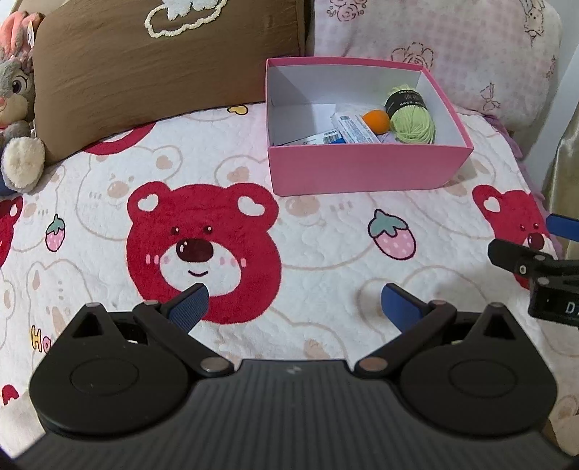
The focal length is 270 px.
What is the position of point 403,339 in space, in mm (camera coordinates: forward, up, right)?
(70, -35, 33)

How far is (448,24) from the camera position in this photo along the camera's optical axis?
0.34m

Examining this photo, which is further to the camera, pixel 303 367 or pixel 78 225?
pixel 78 225

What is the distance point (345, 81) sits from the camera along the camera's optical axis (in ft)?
1.43

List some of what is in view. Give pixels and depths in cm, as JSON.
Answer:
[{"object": "orange ball", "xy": [376, 121], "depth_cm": 39.2}, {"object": "green yarn ball", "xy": [412, 123], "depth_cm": 39.1}, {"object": "pink open box", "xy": [365, 170], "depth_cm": 35.2}]

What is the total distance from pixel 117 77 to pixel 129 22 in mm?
112

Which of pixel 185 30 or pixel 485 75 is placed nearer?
pixel 185 30

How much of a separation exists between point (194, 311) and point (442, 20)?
1.900 ft

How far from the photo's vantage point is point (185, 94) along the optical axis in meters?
0.43

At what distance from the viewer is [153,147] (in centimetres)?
44.4

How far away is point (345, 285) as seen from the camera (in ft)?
1.11

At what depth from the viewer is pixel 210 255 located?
14.04 inches

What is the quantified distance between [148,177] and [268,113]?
0.24 metres

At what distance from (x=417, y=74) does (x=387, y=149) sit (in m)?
0.24

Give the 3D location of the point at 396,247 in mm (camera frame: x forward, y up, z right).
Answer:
(362, -34, 147)

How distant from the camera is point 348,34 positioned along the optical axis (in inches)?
15.11

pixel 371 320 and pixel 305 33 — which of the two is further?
pixel 305 33

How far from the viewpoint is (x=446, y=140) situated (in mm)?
376
